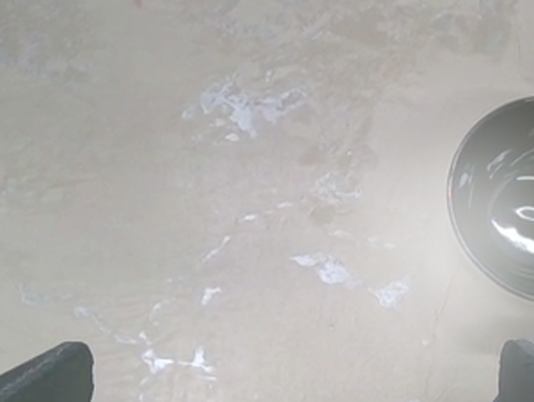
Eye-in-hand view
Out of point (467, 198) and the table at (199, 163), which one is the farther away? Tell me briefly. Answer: Farther: the table at (199, 163)
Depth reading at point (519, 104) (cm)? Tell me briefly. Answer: Somewhere near 35.6 centimeters.
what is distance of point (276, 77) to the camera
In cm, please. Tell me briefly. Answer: Its depth is about 44.2 centimeters.
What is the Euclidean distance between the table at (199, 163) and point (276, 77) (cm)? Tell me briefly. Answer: Around 7.3 centimeters.
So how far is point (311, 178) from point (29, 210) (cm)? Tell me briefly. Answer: Around 17.2 centimeters, point to point.
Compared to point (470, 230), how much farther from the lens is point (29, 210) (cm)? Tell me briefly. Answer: Approximately 7.4 centimeters.
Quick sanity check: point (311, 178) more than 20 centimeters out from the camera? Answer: yes
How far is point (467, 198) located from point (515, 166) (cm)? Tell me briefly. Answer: 3.8 centimeters
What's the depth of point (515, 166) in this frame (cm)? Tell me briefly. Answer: Approximately 37.7 centimeters.
